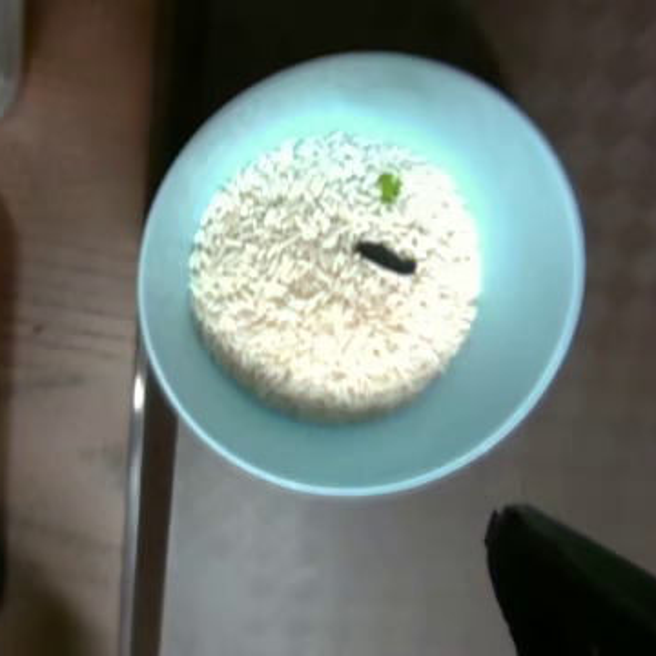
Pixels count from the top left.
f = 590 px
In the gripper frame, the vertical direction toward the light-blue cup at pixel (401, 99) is up.
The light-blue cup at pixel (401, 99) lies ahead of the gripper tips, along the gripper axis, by 103 mm.
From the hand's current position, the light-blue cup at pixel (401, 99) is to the right.
